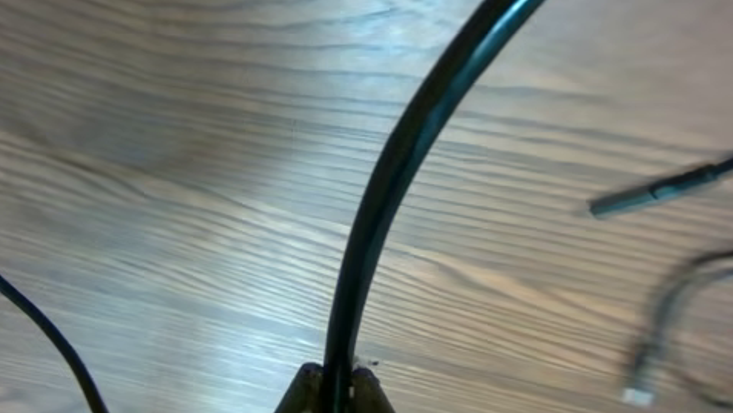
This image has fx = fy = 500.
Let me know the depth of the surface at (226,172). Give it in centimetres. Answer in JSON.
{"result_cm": 26.4}

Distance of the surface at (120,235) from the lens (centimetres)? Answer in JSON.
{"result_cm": 26.8}

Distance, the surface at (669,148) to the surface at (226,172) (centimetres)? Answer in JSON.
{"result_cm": 25.5}

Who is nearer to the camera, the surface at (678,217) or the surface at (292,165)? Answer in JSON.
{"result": "surface at (292,165)"}

